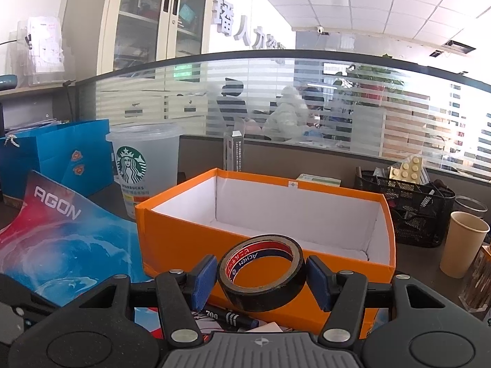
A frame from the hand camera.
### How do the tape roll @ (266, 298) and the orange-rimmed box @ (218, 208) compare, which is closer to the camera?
the tape roll

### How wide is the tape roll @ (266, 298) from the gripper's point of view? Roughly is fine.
4 cm

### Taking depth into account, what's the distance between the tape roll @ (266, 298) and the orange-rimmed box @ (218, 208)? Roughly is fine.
36 cm

